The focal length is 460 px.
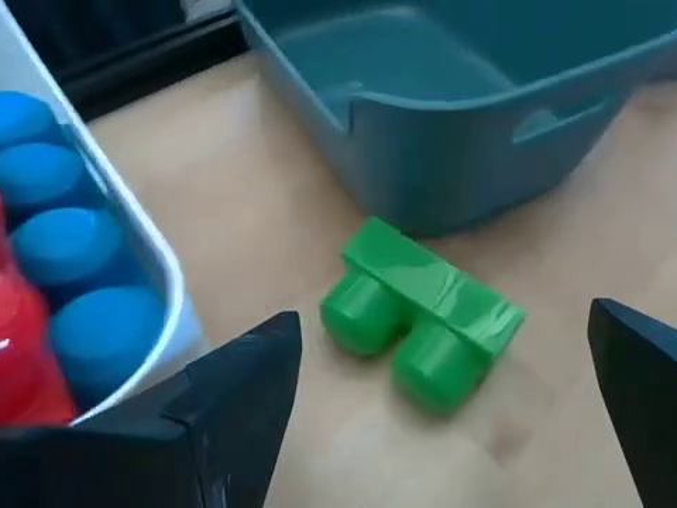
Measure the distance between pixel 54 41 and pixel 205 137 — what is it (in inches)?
4.40

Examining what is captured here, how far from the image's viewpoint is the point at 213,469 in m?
0.06

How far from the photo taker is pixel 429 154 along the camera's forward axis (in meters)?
0.15

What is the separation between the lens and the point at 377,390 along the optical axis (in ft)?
0.54

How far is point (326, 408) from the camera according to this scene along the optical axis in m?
0.16

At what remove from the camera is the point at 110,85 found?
0.841ft

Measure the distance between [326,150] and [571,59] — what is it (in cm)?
13.0

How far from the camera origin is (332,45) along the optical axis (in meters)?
0.29

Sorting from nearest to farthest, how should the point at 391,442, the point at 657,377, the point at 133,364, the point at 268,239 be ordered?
1. the point at 657,377
2. the point at 133,364
3. the point at 391,442
4. the point at 268,239

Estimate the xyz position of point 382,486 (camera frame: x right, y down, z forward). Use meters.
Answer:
(0.014, 0.075, 0.145)

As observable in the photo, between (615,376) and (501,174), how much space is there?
105mm

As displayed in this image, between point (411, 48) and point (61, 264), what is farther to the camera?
point (411, 48)

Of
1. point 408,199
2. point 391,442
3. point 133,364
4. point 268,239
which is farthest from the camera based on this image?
point 268,239

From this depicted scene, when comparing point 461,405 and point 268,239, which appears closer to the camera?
point 461,405

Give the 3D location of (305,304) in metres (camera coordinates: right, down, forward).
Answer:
(-0.013, 0.020, 0.185)

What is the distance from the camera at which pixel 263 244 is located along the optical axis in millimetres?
204

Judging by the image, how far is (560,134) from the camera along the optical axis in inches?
6.69

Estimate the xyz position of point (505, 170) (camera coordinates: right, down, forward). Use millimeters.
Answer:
(65, -33, 172)

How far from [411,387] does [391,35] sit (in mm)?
236

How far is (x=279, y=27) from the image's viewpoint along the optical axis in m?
0.29

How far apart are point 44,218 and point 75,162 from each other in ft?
0.10

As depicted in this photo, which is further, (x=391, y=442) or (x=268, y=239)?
(x=268, y=239)

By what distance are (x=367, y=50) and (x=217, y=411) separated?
0.27 m
